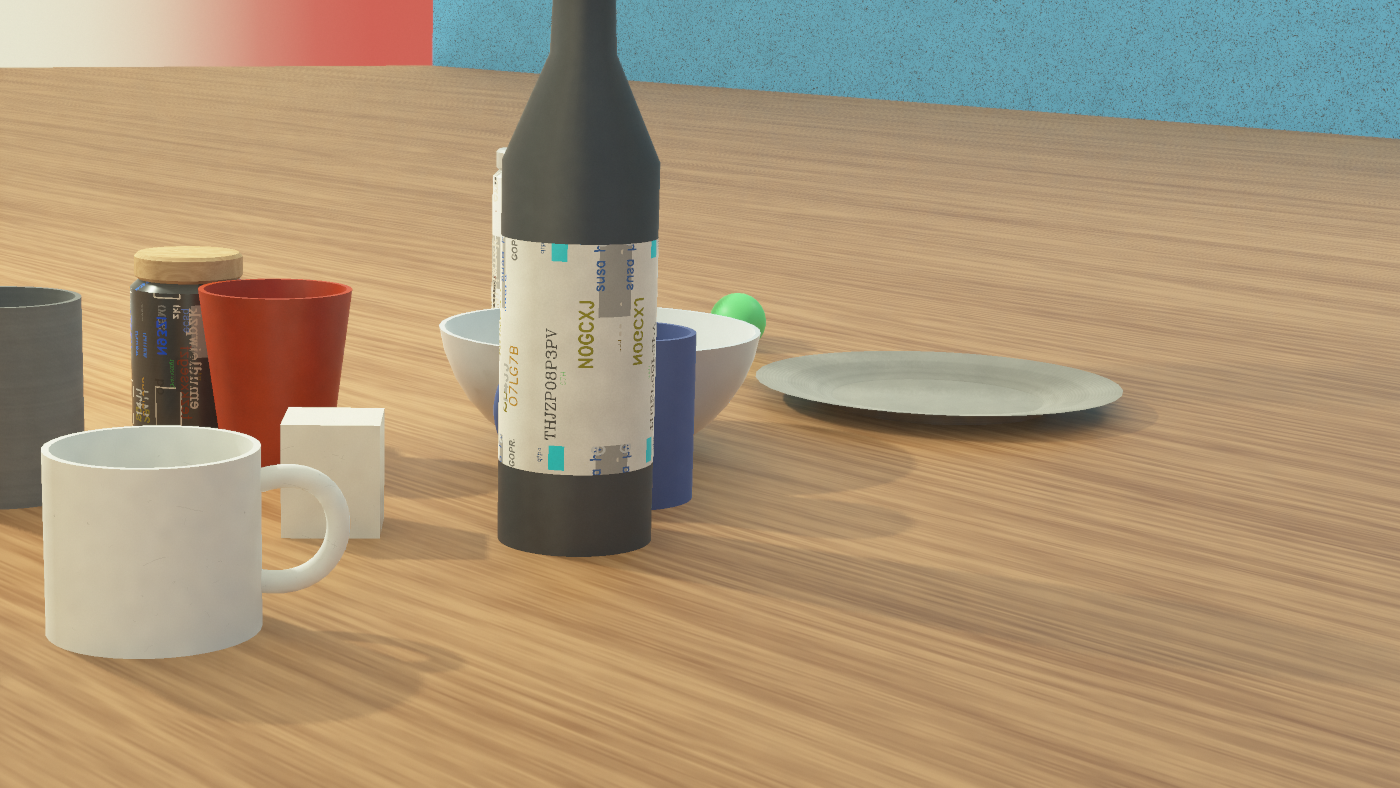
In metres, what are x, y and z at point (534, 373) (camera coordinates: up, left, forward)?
(0.010, 0.078, 1.046)

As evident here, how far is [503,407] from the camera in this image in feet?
3.50

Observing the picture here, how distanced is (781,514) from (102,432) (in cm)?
36.9

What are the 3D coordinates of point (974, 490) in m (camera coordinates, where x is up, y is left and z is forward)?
(-0.053, -0.152, 1.223)

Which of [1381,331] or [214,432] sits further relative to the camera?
[1381,331]

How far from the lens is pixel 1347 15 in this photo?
4.62 metres

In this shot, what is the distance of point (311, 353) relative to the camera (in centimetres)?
120.9

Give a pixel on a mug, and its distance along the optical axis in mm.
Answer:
[167, 539], 875 mm

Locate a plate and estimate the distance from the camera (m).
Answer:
(939, 386), 1.520 m

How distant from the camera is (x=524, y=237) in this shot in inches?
40.89

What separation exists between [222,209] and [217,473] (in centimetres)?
173.0

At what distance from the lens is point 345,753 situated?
2.564ft

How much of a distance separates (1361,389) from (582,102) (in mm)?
773

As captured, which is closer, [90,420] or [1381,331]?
[90,420]

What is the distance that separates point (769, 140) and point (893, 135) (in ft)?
1.12

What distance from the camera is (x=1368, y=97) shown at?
4.61m

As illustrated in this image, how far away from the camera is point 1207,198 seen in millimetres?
3066

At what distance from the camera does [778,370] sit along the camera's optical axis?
1.51 meters

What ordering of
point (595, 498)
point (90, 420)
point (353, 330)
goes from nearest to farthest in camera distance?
point (595, 498), point (90, 420), point (353, 330)
